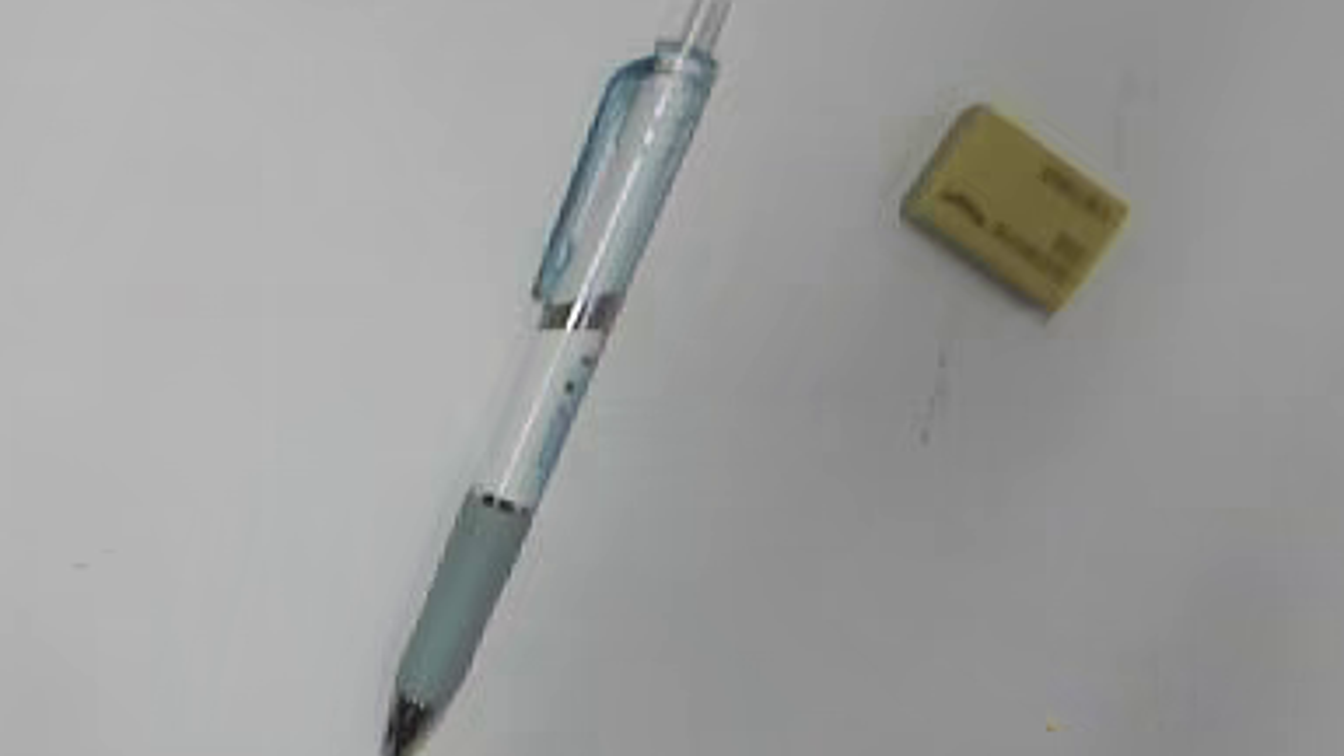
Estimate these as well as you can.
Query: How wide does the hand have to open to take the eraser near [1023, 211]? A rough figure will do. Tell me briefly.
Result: Approximately 2 centimetres.
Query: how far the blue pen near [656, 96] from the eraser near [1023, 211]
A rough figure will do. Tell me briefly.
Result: I get 7 centimetres.
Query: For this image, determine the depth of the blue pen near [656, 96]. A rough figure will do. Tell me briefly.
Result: It's roughly 29 centimetres from the lens.
